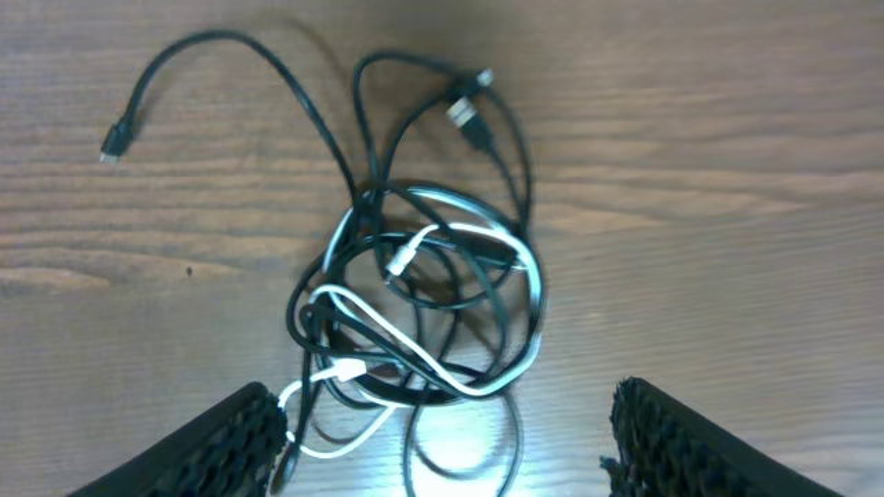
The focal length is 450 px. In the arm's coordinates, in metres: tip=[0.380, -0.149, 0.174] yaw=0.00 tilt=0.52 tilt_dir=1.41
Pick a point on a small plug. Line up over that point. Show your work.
Small plug: at (118, 140)
Going straight down, the gripper lands at: (417, 320)
Offset right in the picture ≈ -0.177 m
Offset up in the picture ≈ 0.104 m
Picture right, in the arm's axes = (cos(yaw), sin(yaw)) = (cos(0.00), sin(0.00)) = (1.000, 0.000)
Picture up, in the arm's axes = (-sin(yaw), cos(yaw)) = (0.000, 1.000)
Move = offset right × picture right + offset up × picture up = -0.177 × (1.000, 0.000) + 0.104 × (0.000, 1.000) = (-0.177, 0.104) m
Goal = tip + move = (0.380, -0.149) + (-0.177, 0.104) = (0.203, -0.045) m
Length of the move = √((-0.177)² + 0.104²) = 0.205 m
Lined up before the move (within 0.02 m)? 0.205 ≥ 0.02, so no
